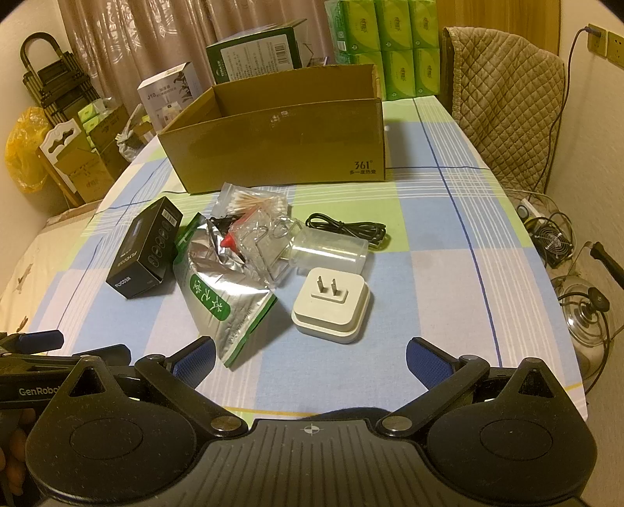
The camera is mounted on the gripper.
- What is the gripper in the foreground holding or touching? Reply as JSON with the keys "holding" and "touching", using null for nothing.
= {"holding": null, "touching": null}
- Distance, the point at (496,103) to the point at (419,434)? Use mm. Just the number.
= 889
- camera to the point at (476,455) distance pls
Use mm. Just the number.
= 42
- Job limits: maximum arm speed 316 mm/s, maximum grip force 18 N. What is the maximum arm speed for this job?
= 316 mm/s
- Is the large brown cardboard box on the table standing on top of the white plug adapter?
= No, it isn't.
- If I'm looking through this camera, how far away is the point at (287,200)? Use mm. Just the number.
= 388
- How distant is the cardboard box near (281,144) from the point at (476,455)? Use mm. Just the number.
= 397
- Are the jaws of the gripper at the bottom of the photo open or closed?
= The gripper's jaws are open.
